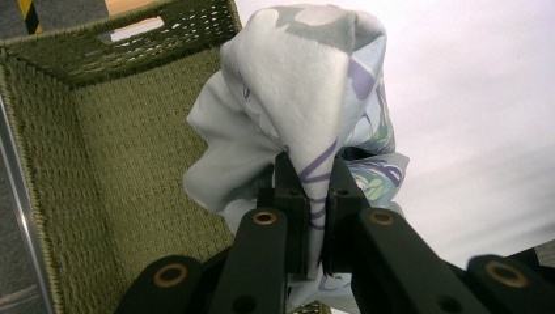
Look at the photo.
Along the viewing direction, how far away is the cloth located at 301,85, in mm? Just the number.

86

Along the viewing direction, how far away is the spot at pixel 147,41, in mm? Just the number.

364

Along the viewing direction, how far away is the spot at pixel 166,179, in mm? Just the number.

396

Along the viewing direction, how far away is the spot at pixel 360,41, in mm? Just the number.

89

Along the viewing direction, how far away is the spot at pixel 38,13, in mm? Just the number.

1067

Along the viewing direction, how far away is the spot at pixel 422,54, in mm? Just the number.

429

